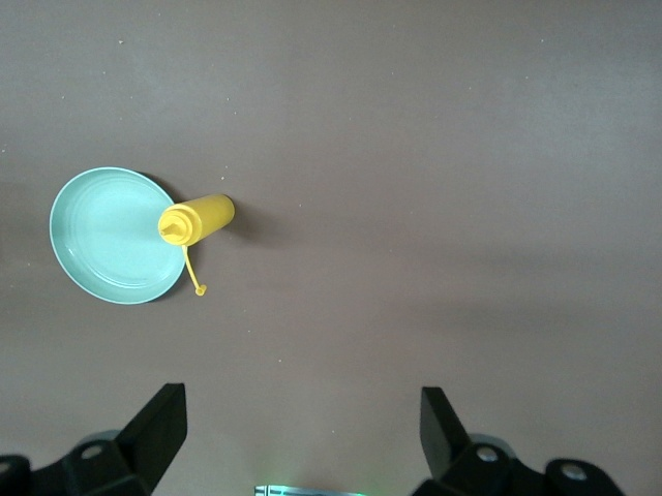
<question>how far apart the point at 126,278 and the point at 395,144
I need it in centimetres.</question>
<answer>43.9 centimeters</answer>
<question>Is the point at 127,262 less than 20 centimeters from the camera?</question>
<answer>no</answer>
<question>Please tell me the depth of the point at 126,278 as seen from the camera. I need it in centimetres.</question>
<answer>59.7 centimeters</answer>
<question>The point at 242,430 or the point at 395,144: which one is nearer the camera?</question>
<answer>the point at 395,144</answer>
